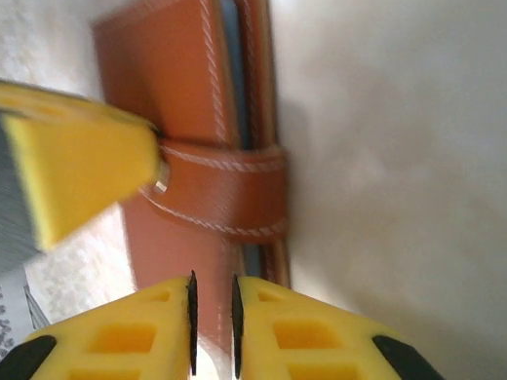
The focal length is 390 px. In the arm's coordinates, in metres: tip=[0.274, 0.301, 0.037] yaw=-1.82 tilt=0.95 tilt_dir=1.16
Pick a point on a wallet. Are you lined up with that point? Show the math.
Wallet: pixel (185, 54)
Spot straight below the gripper: (264, 270)
Error right in the picture: about -0.021 m
Error up in the picture: about 0.055 m
Picture right, in the arm's axes = (cos(yaw), sin(yaw)) = (cos(-1.82), sin(-1.82)) = (-0.247, -0.969)
Picture up, in the arm's axes = (-sin(yaw), cos(yaw)) = (0.969, -0.247)
Move = error right * picture right + error up * picture up = -0.021 * (-0.247, -0.969) + 0.055 * (0.969, -0.247) = (0.058, 0.007) m
New position = tip + move = (0.274, 0.301) + (0.058, 0.007) = (0.332, 0.308) m
Distance to move = sqrt(0.058^2 + 0.007^2) = 0.058 m
Lined up (within 0.02 m)? 0.058 >= 0.02, so no
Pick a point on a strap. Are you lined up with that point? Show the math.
Strap: pixel (228, 192)
Spot straight below the gripper: (264, 270)
Error right in the picture: about -0.003 m
Error up in the picture: about 0.025 m
Picture right, in the arm's axes = (cos(yaw), sin(yaw)) = (cos(-1.82), sin(-1.82)) = (-0.247, -0.969)
Picture up, in the arm's axes = (-sin(yaw), cos(yaw)) = (0.969, -0.247)
Move = error right * picture right + error up * picture up = -0.003 * (-0.247, -0.969) + 0.025 * (0.969, -0.247) = (0.025, -0.003) m
New position = tip + move = (0.274, 0.301) + (0.025, -0.003) = (0.299, 0.298) m
Distance to move = sqrt(0.025^2 + (-0.003)^2) = 0.025 m
Lined up (within 0.02 m)? 0.025 >= 0.02, so no
